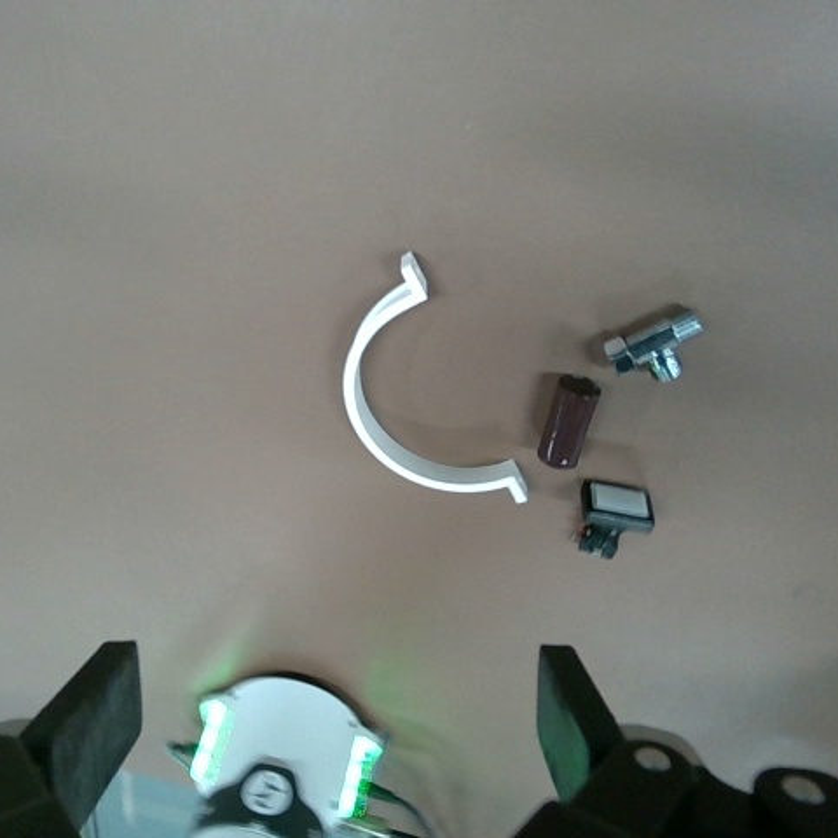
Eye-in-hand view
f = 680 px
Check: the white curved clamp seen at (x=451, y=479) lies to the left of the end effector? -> No
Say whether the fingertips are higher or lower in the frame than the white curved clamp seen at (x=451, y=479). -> The fingertips are lower in the frame.
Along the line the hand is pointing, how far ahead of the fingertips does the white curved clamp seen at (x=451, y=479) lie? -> Looks like 345 mm.
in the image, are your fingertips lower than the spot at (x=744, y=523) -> Yes.
